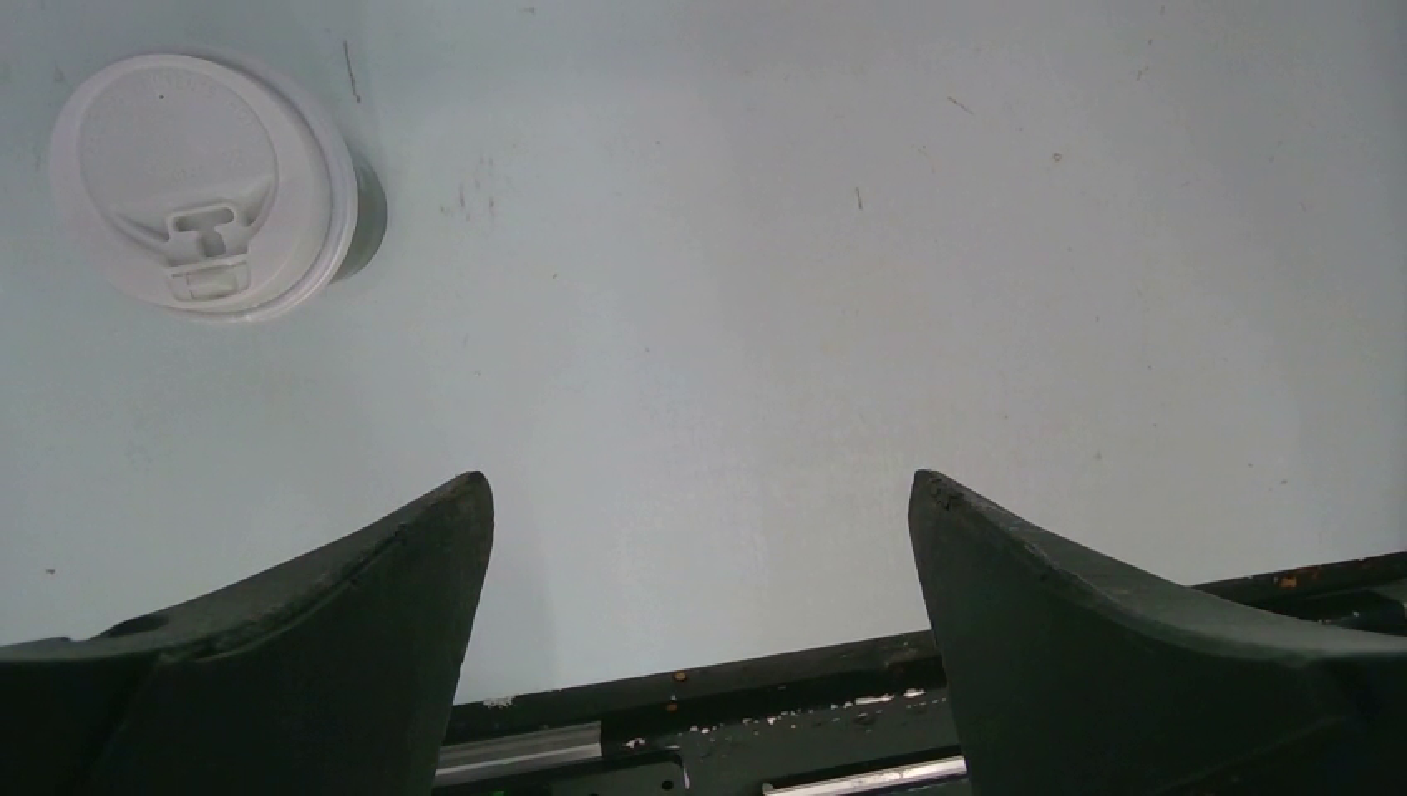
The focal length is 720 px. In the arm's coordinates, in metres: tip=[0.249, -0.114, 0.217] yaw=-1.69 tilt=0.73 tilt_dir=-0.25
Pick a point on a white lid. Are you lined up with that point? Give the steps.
White lid: pixel (203, 178)
Where the gripper would land if lowered vertically: (657, 370)
Error right in the picture ≈ -0.148 m
Error up in the picture ≈ 0.076 m
Picture right, in the arm's axes = (cos(yaw), sin(yaw)) = (cos(-1.69), sin(-1.69)) = (-0.119, -0.993)
Picture up, in the arm's axes = (-sin(yaw), cos(yaw)) = (0.993, -0.119)
Move = error right × picture right + error up × picture up = -0.148 × (-0.119, -0.993) + 0.076 × (0.993, -0.119) = (0.093, 0.138) m
New position = tip + move = (0.249, -0.114) + (0.093, 0.138) = (0.342, 0.024) m
Length of the move = √(0.093² + 0.138²) = 0.166 m
Lined up (within 0.02 m)? 0.166 ≥ 0.02, so no
